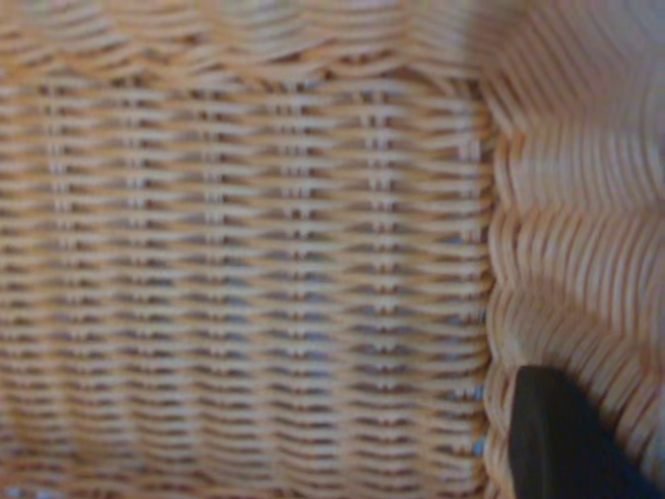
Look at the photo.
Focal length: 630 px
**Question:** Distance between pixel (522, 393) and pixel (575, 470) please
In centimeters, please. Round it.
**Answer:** 3 centimeters

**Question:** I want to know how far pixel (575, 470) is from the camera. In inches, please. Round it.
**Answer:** 3 inches

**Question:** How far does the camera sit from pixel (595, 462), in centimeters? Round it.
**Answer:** 9 centimeters

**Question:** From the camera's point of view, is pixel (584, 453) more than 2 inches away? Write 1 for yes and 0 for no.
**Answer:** 1

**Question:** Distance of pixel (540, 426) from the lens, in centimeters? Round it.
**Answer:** 10 centimeters

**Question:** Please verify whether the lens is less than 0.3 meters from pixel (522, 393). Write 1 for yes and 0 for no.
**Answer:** 1

